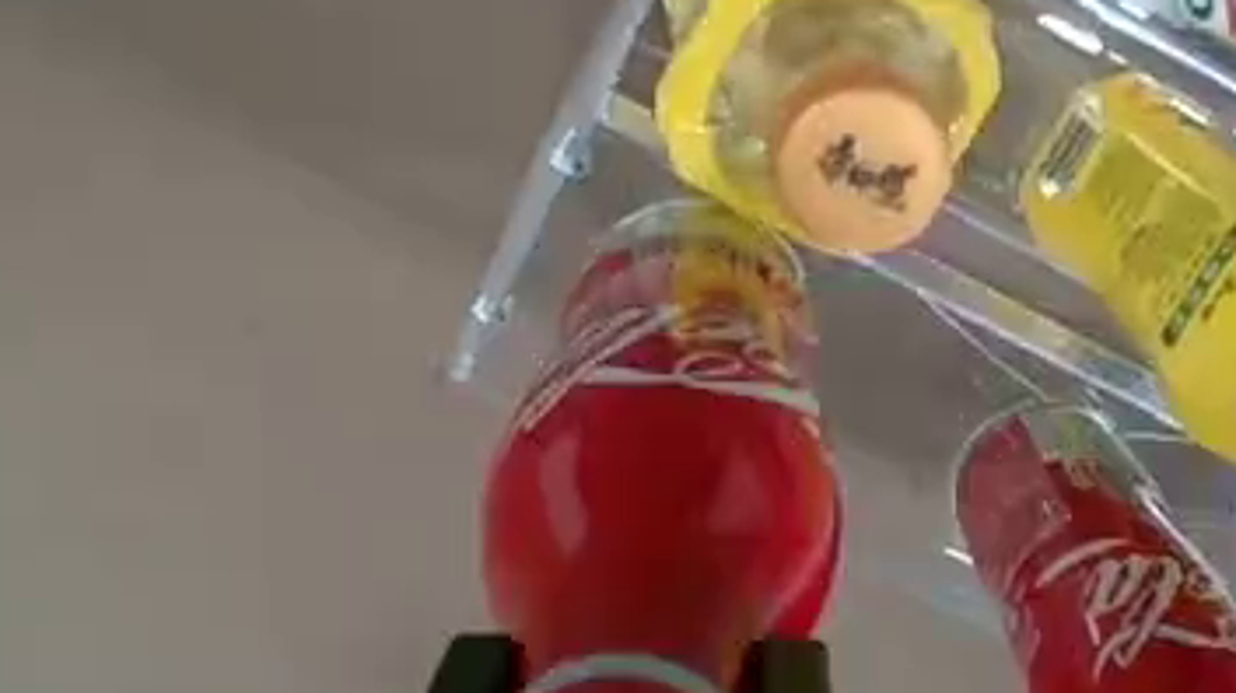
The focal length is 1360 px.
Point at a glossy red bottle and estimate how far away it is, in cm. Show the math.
Location: (656, 516)
Edges: (497, 615), (819, 620)
Size in pixels = sqrt((819 - 497)^2 + (620 - 615)^2) = 322 px
True size: about 3.9 cm
Distance from the camera = focal length * true size / size in pixels = 1360 * 3.9 / 322 = 16.5 cm
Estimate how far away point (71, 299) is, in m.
0.555
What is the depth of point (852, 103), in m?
0.219
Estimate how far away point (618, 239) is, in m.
0.249
